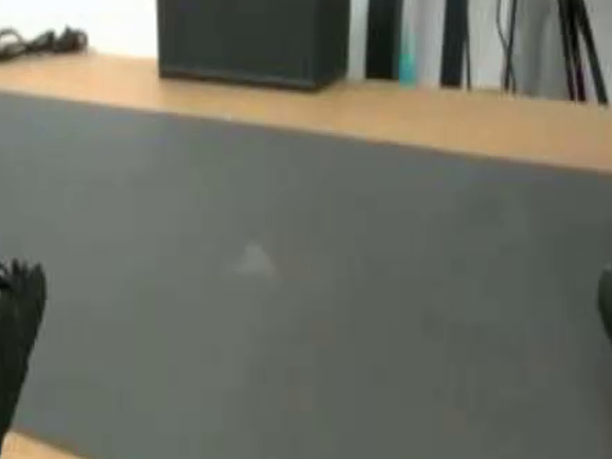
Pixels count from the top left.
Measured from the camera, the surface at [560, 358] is 31.1 cm away.
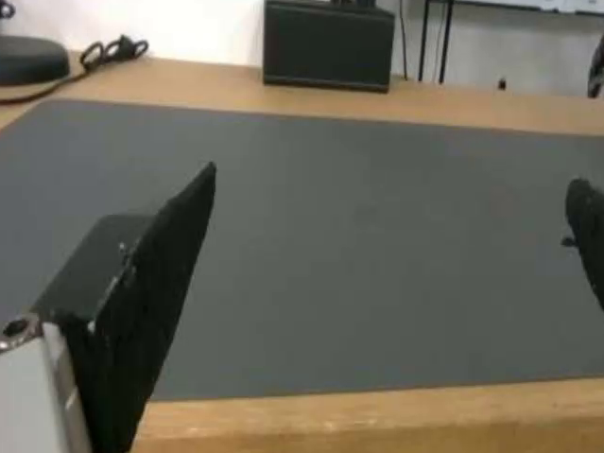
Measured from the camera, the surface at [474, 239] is 34.5 cm away.
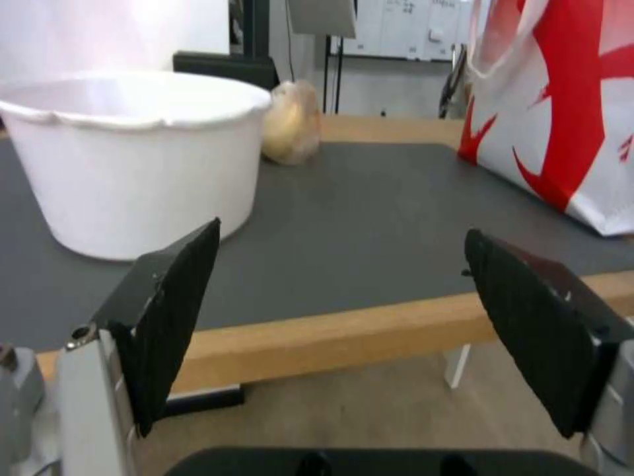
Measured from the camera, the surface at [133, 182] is 22.7 cm away.
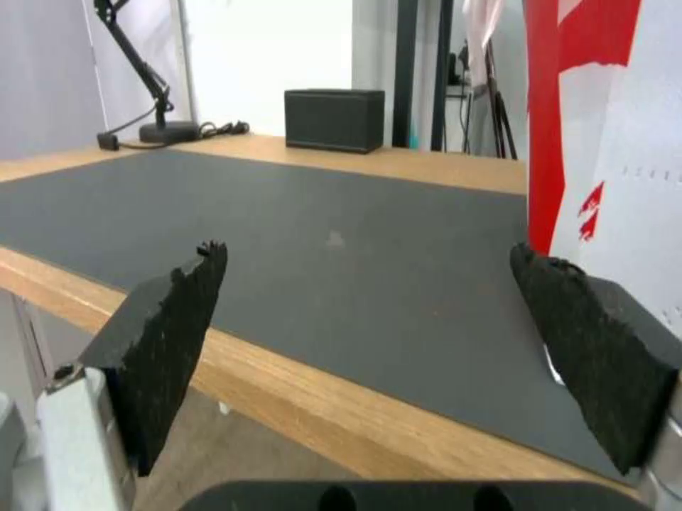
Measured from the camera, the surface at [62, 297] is 32.7 cm away.
